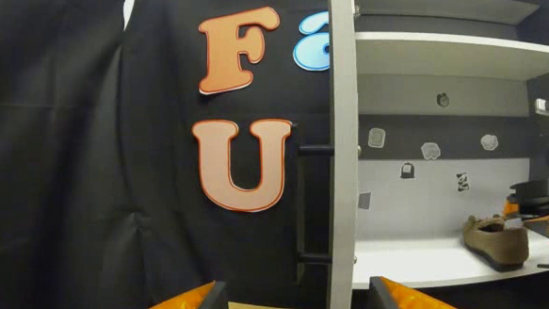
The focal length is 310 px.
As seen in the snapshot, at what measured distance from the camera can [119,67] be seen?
964mm

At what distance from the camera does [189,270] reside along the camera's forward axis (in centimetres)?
101.8

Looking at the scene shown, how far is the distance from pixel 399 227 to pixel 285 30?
0.774 meters

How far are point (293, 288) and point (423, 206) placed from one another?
0.579 m

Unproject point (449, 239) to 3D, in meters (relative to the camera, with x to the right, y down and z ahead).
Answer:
(0.394, 0.225, 0.577)

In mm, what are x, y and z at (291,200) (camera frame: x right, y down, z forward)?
(53, 165, 946)

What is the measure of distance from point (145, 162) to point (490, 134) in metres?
1.066

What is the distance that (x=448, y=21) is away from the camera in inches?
24.45

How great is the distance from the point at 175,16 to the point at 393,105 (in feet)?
2.990

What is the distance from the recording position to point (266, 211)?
3.180 ft

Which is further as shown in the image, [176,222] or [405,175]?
[176,222]

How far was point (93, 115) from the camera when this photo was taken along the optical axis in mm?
870

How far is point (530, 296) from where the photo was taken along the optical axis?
482 millimetres

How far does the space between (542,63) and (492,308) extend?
2.135 feet

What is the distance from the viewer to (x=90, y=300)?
0.722m

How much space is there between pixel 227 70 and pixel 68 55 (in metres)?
0.558

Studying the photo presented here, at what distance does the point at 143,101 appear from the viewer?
993 millimetres

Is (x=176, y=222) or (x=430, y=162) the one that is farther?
(x=176, y=222)

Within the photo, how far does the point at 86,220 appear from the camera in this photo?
786 millimetres

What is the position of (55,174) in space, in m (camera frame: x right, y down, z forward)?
(-0.641, 0.070, 0.705)

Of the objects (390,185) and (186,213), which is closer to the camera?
(390,185)
